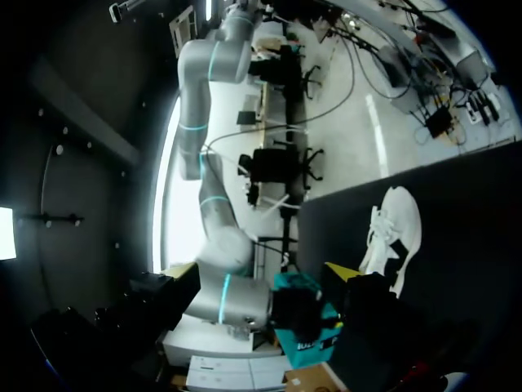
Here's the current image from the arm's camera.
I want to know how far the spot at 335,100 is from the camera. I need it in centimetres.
Approximately 178.9 centimetres
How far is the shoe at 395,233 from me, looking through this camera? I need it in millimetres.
Approximately 268 millimetres
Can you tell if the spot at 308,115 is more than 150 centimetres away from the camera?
Yes
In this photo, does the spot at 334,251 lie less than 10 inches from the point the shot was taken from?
No
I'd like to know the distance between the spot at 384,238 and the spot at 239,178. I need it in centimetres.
Approximately 307.2 centimetres
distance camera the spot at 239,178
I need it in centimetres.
Approximately 323.4 centimetres
